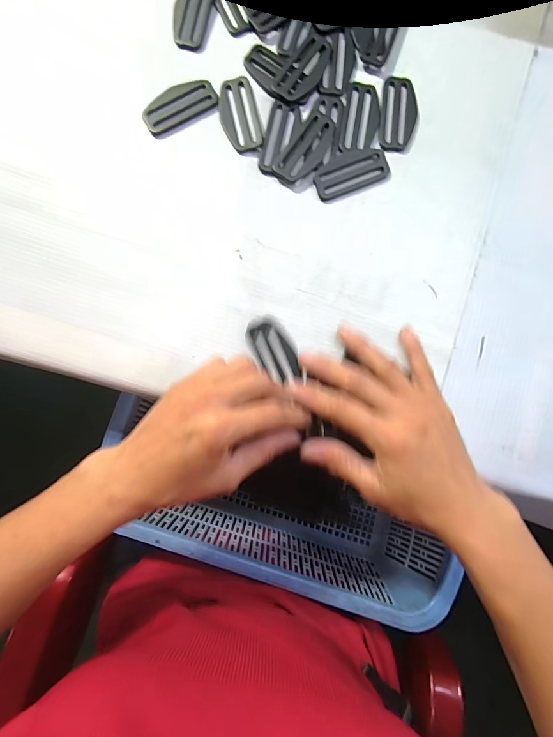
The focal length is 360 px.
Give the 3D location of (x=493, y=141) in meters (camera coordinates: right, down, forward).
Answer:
(0.173, -0.181, 0.285)

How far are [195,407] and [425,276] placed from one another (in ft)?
0.66

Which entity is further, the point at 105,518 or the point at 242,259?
the point at 242,259

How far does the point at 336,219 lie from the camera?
0.28 meters

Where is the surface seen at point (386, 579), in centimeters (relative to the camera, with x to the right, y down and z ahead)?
(11.5, 22.1, 37.5)

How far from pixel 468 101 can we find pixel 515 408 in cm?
24.6

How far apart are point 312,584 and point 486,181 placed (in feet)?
1.22

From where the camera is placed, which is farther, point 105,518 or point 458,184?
point 458,184

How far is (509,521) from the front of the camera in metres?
0.23

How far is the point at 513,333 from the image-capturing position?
0.899 ft

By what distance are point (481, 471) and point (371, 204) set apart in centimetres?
22.1

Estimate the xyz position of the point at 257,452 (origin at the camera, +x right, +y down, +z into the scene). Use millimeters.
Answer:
(-13, 55, 235)

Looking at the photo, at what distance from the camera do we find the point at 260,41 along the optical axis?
0.934 feet

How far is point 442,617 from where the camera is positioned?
323 millimetres

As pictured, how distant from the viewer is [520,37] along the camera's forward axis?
29.8 cm

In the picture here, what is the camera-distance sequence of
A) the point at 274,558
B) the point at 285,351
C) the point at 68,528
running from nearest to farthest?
1. the point at 68,528
2. the point at 285,351
3. the point at 274,558

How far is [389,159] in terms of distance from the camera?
11.12 inches

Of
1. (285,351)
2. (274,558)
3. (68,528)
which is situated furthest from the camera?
(274,558)

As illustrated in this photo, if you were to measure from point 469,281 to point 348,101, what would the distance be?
172 mm

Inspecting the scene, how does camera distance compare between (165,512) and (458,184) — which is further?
(165,512)

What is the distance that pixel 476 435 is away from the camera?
268mm

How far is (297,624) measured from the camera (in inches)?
11.54

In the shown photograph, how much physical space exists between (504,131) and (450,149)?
0.05 meters
